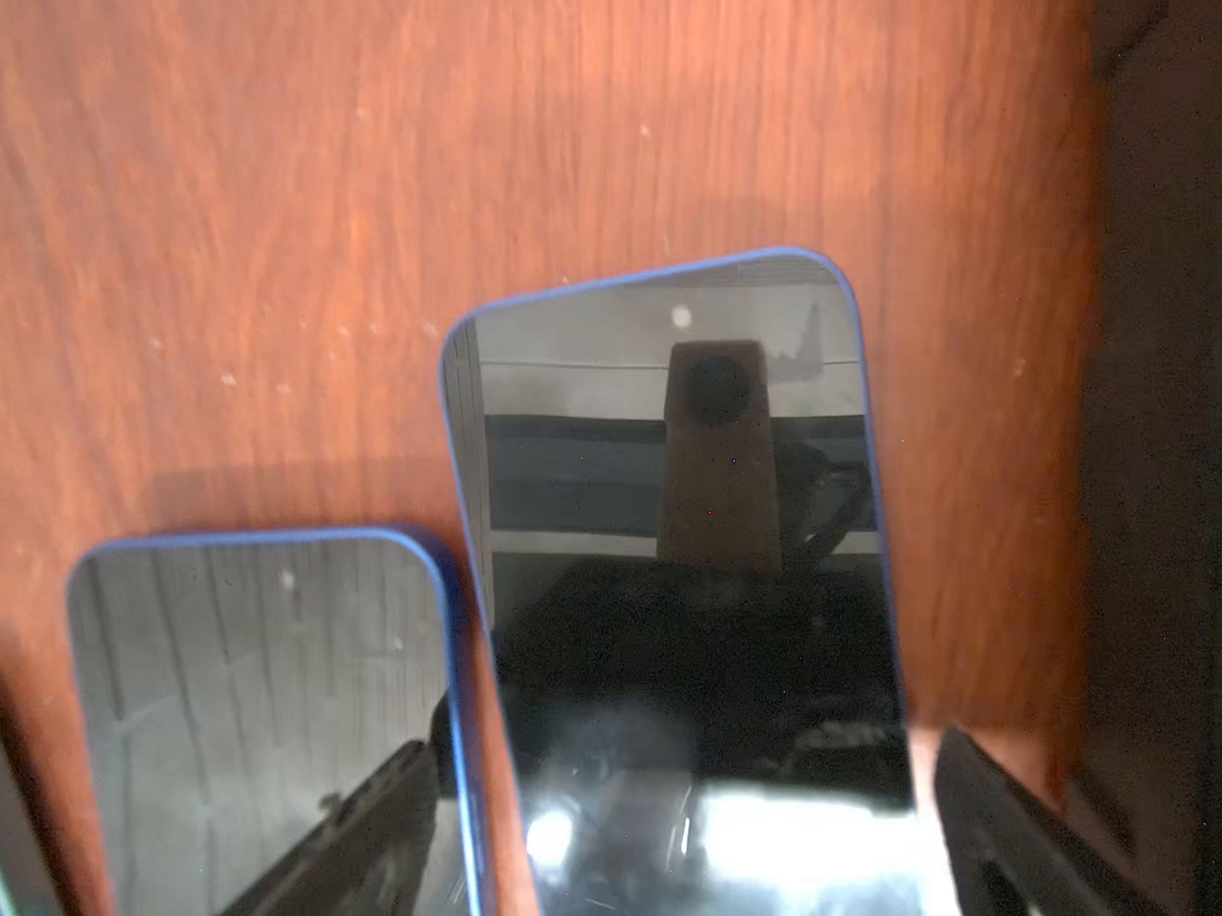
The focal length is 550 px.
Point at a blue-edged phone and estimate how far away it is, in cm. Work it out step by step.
Position in the image: (266, 664)
Endpoints: (87, 736), (457, 718)
Size in the image = √((457 - 87)² + (736 - 718)²) = 370 px
Actual size ≈ 7.9 cm
Depth = focal length · actual size / size in the image = 550 · 7.9 / 370 = 11.7 cm
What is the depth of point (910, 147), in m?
0.103
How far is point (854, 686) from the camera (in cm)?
10.5
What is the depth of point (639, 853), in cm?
11.0
